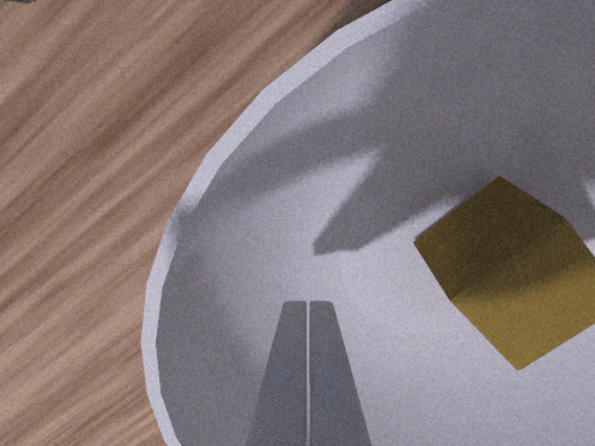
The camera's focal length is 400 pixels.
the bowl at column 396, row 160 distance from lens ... 12 centimeters.
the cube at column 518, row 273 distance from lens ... 10 centimeters.
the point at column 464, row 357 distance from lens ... 16 centimeters.
